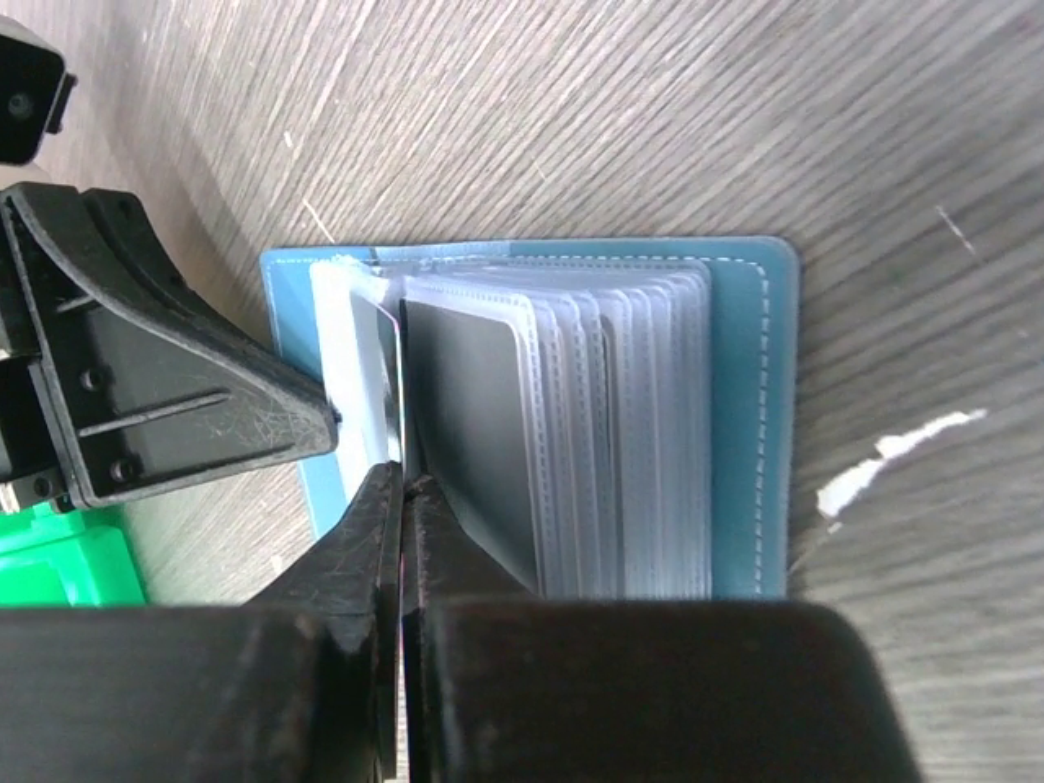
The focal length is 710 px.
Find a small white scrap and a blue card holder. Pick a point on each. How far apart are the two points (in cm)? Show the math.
Small white scrap: pixel (852, 482), depth ~ 11.2 cm
Blue card holder: pixel (751, 261), depth ~ 11.2 cm
Difference across the image ~ 3.9 cm
Depth difference = 11.2 - 11.2 = 0.0 cm
Total distance = sqrt(difference across the image**2 + depth difference**2) = sqrt(3.9**2 + 0.0**2) = 3.9 cm
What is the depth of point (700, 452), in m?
0.12
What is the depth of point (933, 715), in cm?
11.3
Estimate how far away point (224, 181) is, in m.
0.23
